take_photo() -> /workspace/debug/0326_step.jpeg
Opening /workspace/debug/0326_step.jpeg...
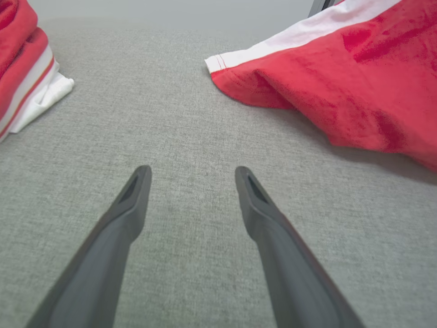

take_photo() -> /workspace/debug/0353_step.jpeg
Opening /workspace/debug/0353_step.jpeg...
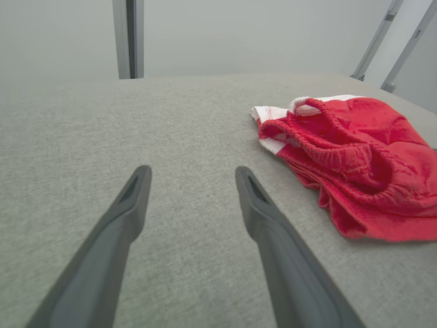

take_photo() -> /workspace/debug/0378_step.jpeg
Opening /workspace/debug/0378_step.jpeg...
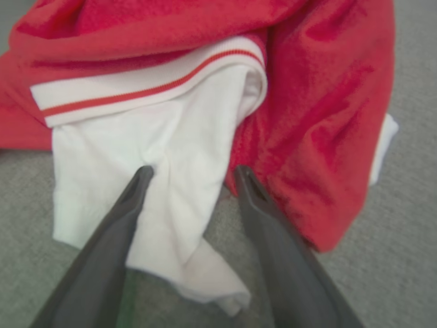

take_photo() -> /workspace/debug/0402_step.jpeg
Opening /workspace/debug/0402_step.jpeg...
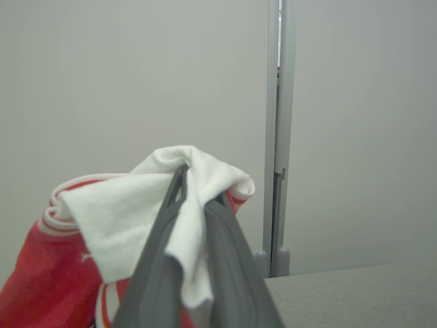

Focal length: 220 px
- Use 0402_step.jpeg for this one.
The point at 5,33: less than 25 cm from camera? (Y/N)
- N.
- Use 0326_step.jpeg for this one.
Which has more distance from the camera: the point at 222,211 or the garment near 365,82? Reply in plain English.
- The garment near 365,82, it's more distant.
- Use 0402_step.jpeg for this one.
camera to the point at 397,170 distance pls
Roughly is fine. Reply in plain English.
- About 75 cm.
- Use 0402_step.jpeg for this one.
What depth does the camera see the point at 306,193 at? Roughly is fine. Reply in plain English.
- Looks like 71 cm.
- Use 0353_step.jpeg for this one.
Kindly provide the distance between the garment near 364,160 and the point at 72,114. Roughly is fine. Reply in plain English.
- The distance is about 25 cm.
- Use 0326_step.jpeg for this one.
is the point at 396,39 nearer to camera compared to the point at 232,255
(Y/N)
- N.
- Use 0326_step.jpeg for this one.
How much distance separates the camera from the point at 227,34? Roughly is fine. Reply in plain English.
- Approximately 31 cm.
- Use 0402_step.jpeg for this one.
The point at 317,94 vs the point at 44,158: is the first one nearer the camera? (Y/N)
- N.
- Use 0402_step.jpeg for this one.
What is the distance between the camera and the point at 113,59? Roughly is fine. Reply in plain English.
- 53 cm from the camera.
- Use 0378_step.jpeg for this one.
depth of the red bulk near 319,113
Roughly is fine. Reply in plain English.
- About 9 cm.
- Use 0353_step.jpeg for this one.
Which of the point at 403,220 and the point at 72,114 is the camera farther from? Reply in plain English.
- The point at 72,114, by depth.
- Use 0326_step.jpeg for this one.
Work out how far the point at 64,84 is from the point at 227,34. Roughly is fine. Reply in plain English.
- Roughly 23 cm in a straight line.
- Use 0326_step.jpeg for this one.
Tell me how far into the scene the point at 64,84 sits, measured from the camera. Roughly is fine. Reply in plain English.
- Looks like 18 cm.
